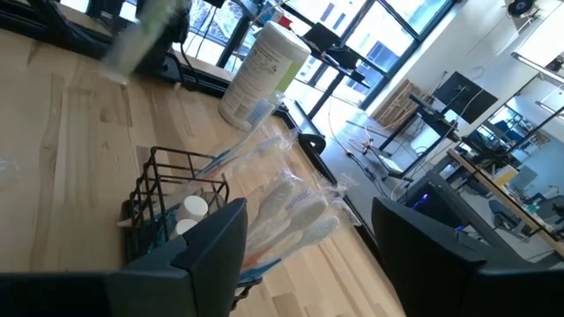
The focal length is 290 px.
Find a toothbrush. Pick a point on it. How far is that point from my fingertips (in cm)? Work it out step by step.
Where the fingertips would meet: at (315, 206), depth ~ 10.9 cm
Toothbrush: at (322, 228), depth ~ 21.4 cm
Forward = object depth - fingertip depth = 21.4 - 10.9 = 10.5 cm
Right of the fingertips ~ 1.5 cm
Down from the fingertips ~ 3.4 cm
Distance = sqrt(forward**2 + right**2 + down**2) = sqrt(10.5**2 + 1.5**2 + 3.4**2) = 11.1 cm
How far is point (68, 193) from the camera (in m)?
0.30
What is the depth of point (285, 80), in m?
0.57
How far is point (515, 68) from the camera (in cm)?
453.2
